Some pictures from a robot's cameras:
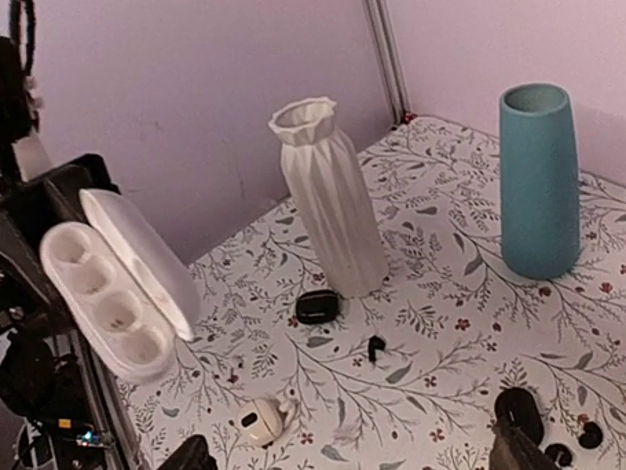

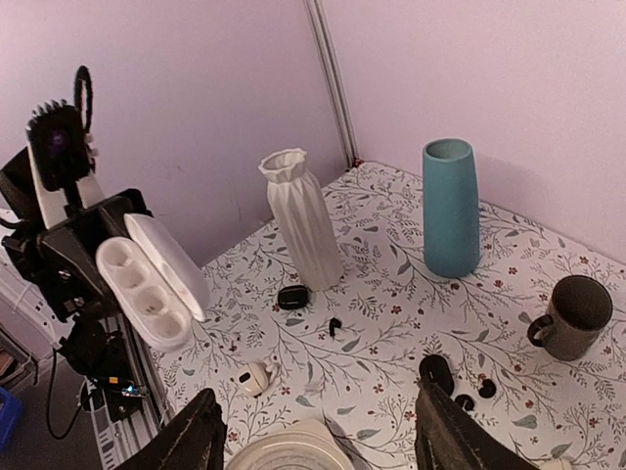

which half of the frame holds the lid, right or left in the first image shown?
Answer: left
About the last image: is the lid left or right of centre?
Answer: left
